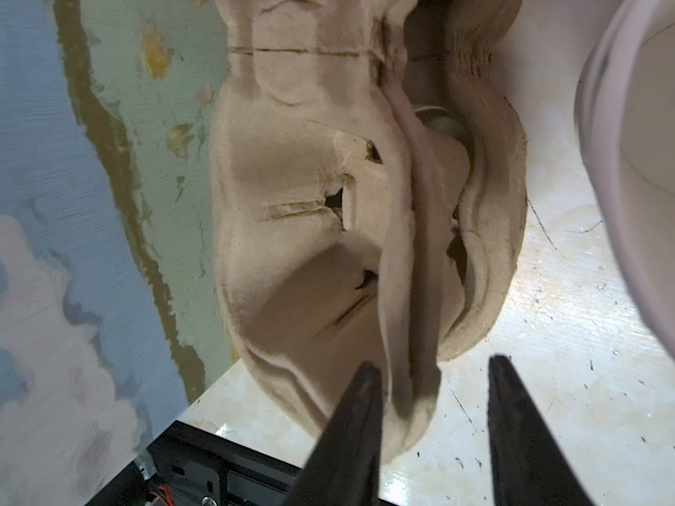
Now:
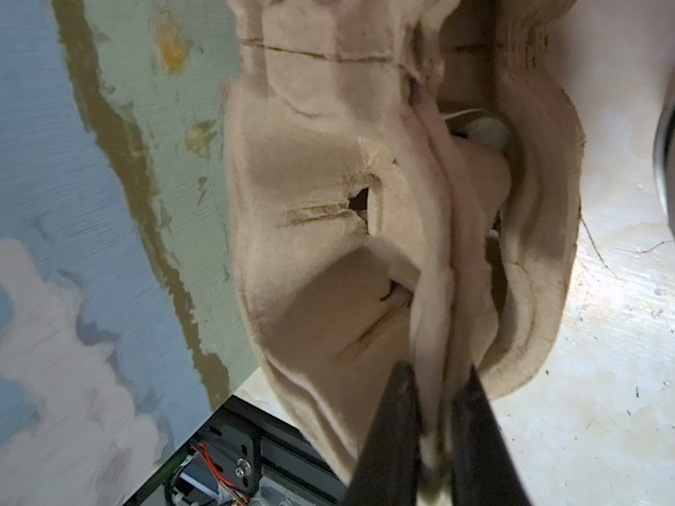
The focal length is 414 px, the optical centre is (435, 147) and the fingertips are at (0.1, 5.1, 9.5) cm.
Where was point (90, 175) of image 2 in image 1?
[80, 164]
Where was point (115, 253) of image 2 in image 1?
[100, 240]
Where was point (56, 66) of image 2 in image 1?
[54, 63]
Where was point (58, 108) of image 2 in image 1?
[53, 100]
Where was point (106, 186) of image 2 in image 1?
[93, 176]
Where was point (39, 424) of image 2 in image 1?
[27, 395]
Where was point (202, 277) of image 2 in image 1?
[179, 271]
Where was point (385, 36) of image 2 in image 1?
[357, 34]
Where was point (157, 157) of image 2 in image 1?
[140, 153]
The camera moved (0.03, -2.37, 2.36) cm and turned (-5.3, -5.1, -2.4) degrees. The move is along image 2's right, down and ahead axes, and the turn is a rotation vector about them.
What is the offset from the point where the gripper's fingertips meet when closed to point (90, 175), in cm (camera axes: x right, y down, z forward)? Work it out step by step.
In image 1: (80, 164)
Lens distortion: small
Without the rotation = (80, 164) rotated by (5.3, 5.1, 2.4) degrees = (139, 113)
Disparity in y = 113 - 175 = -62 px
Pixels from centre = 113 - 147 = -34 px
Depth = (focal length × move down - pixels from centre × move ahead) / disparity = (414 × (-2.37) - (-34) × 2.36) / (-62) = (-981.18 - (-80.24)) / (-62) = -900.94 / (-62) = 14.5 cm
Right of the camera = (x - centre x) × depth / focal length = (90 - 435) × 14.5 / 414 = -12.1 cm
Down from the camera = (y - centre y) × depth / focal length = (175 - 147) × 14.5 / 414 = 1.0 cm
Offset = (right, down, depth) - fingertips = (-12.1, 1.0, 14.5) - (0.1, 5.1, 9.5) = (-12.2, -4.1, 5.0) cm
Is that point where the fingertips would close? no
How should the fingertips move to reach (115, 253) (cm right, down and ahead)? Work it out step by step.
In image 1: (100, 240)
Lens distortion: small
Without the rotation = (100, 240) rotated by (5.3, 5.1, 2.4) degrees = (159, 184)
Disparity in y = 184 - 253 = -69 px
Pixels from centre = 184 - 147 = 37 px
Depth = (focal length × move down - pixels from centre × move ahead) / disparity = (414 × (-2.37) - 37 × 2.36) / (-69) = (-981.18 - 87.32) / (-69) = -1068.5 / (-69) = 15.5 cm
Right of the camera ≈ -12.0 cm
Down from the camera ≈ 3.7 cm
Offset = (right, down, depth) - fingertips = (-12.0, 3.7, 15.5) - (0.1, 5.1, 9.5) = (-12.1, -1.4, 6.0) cm
Is that point where the fingertips would close? no
